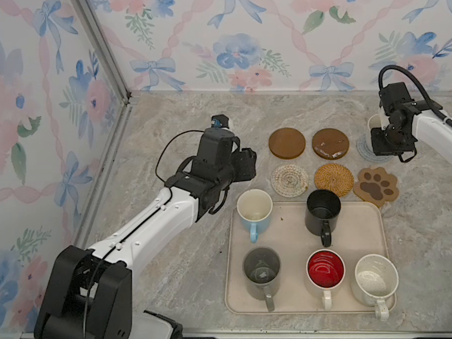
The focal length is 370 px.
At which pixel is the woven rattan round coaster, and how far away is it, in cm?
(337, 178), 102.7 cm
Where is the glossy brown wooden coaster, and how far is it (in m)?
(329, 144), 1.096 m
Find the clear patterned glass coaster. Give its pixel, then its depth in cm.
(289, 180), 101.4 cm
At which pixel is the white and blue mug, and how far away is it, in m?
(255, 206), 0.879 m
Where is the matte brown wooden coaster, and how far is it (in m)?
(286, 142), 1.103 m
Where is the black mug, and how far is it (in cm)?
(322, 213), 94.6 cm
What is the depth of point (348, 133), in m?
1.129
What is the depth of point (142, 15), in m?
1.045
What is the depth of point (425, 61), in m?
1.173
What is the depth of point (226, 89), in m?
1.257
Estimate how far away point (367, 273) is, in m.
0.854
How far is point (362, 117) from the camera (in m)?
1.171
